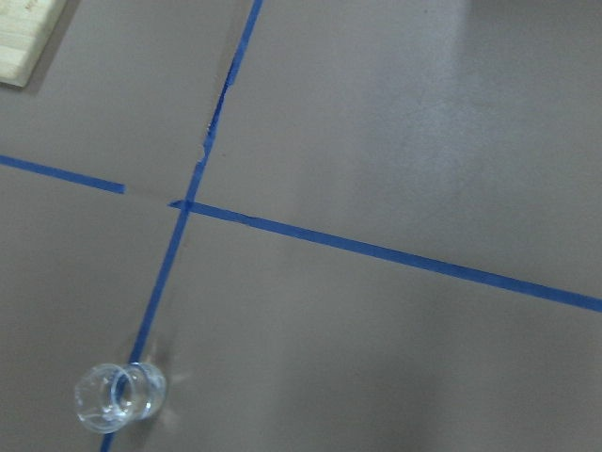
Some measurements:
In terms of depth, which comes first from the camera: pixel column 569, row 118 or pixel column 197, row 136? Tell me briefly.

Pixel column 569, row 118, I think.

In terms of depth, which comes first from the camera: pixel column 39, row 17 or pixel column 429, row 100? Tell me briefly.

Pixel column 429, row 100, I think.

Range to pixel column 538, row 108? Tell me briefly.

About 0.384 meters.

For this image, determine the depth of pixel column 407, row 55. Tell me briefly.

The depth is 0.418 meters.

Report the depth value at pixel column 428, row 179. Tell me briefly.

It's roughly 0.386 meters from the lens.

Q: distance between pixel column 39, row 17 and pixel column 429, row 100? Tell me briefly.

My estimate is 0.438 meters.

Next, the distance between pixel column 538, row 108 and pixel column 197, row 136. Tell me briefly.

I get 0.319 meters.

